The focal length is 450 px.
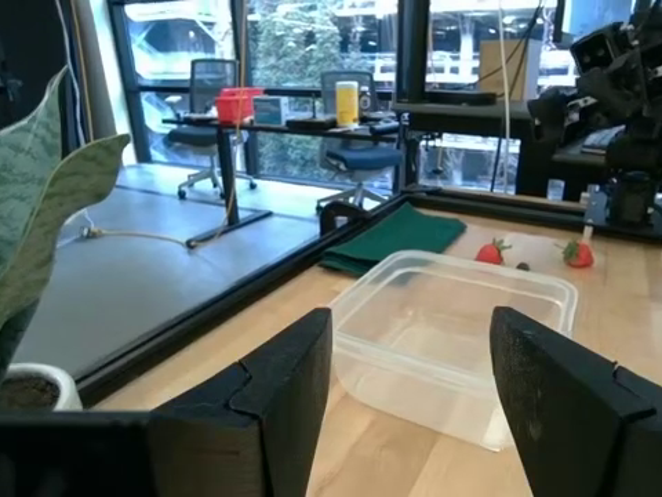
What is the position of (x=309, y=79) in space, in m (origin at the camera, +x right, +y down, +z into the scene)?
(-0.152, -1.262, 3.371)

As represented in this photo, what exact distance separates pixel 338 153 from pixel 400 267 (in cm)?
239.5

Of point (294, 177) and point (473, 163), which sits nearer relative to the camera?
point (473, 163)

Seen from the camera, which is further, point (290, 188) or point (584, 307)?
point (290, 188)

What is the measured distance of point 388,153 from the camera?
2.670m

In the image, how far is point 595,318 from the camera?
446 millimetres

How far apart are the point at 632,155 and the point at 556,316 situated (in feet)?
1.240

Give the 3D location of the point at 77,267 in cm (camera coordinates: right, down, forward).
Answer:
(-131.9, 9.9, 246.1)

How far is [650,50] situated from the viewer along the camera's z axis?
1.518ft

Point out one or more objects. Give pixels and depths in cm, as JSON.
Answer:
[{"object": "tupperware", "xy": [459, 311], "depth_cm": 42.9}]

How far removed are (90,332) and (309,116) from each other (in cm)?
133.5

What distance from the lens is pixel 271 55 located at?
3440mm

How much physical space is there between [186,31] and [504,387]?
4.079 m

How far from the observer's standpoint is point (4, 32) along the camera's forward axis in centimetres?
270.9

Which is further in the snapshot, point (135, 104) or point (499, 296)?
point (135, 104)

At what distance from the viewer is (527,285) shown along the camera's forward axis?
0.387 metres

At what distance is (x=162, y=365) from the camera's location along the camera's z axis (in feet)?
1.303

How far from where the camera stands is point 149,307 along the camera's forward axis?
2007 mm
